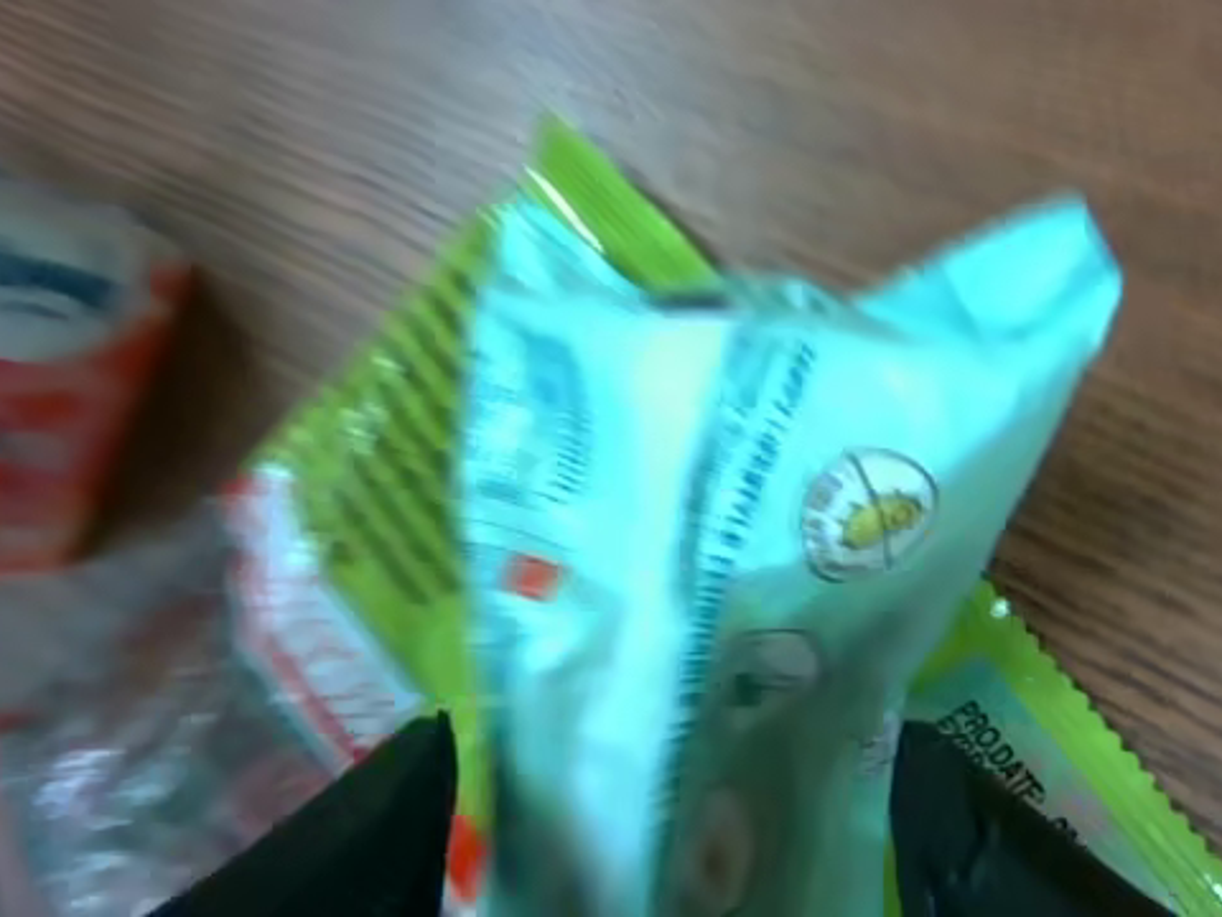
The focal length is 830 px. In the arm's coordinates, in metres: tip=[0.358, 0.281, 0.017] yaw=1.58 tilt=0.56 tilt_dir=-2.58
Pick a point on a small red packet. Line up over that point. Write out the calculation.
Small red packet: at (26, 289)
Spot straight below the gripper: (735, 695)
Offset right in the picture ≈ -0.114 m
Offset up in the picture ≈ 0.064 m
Picture right, in the arm's axes = (cos(yaw), sin(yaw)) = (cos(1.58), sin(1.58)) = (-0.009, 1.000)
Picture up, in the arm's axes = (-sin(yaw), cos(yaw)) = (-1.000, -0.009)
Move = offset right × picture right + offset up × picture up = -0.114 × (-0.009, 1.000) + 0.064 × (-1.000, -0.009) = (-0.063, -0.115) m
New position = tip + move = (0.358, 0.281) + (-0.063, -0.115) = (0.295, 0.166) m
Length of the move = √((-0.063)² + (-0.115)²) = 0.131 m
Lined up already (within 0.02 m)? 0.131 ≥ 0.02, so no
